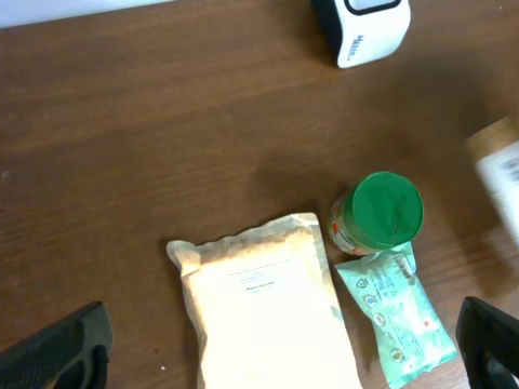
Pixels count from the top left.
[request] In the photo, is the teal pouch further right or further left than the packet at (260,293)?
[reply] right
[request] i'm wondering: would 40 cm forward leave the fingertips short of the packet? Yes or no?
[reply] no
